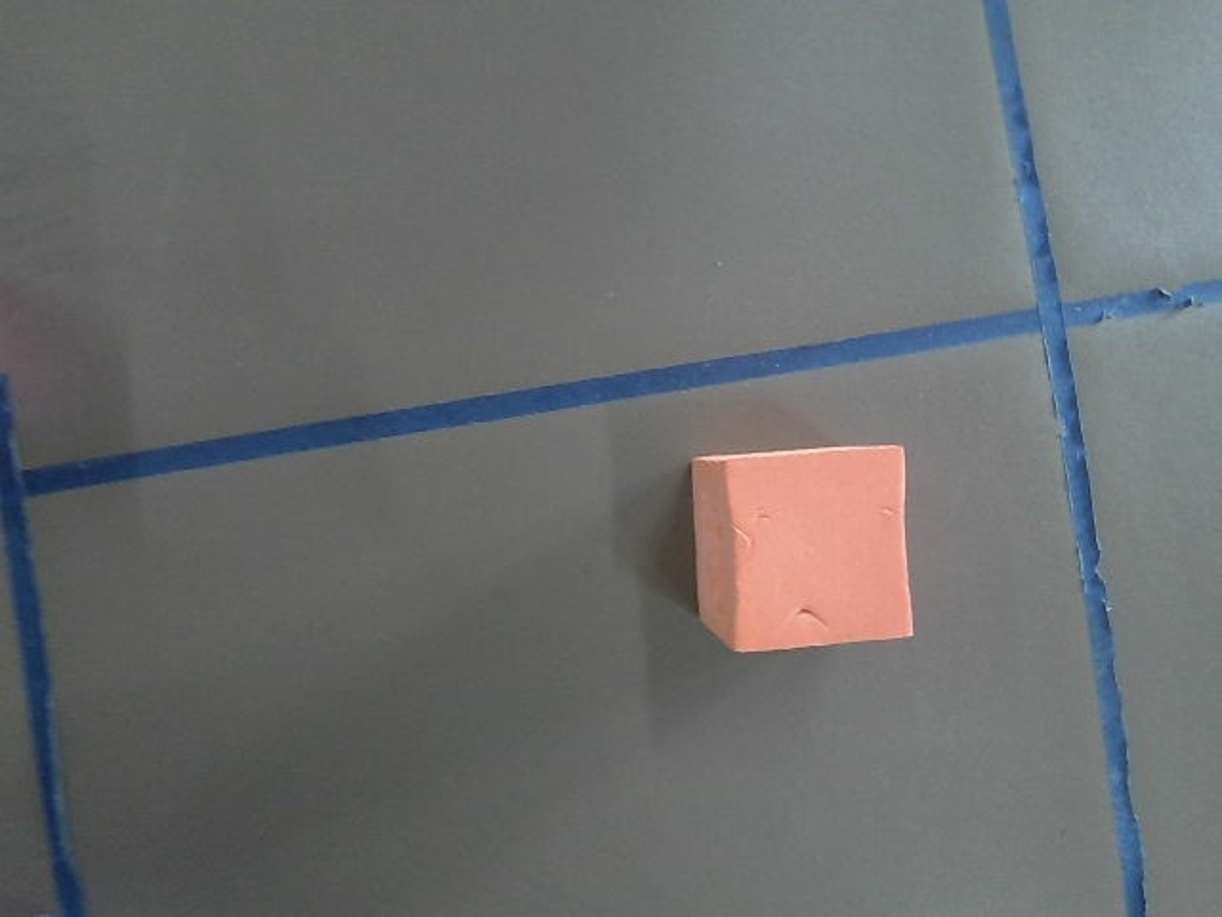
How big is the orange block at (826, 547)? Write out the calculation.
Real size ≈ 6.7 cm
Endpoints: (698, 554), (904, 543)
Apparent size = √((904 − 698)² + (554 − 543)²) = 206 px
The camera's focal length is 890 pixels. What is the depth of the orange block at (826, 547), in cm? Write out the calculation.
Depth = focal length × real size ÷ apparent size = 890 × 6.7 ÷ 206 = 28.9 cm
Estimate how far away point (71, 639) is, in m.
0.295
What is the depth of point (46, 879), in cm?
29.6
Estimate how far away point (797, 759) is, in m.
0.325
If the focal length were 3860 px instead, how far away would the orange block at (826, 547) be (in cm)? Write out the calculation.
Depth = focal length × real size ÷ apparent size = 3860 × 6.7 ÷ 206 = 125.5 cm
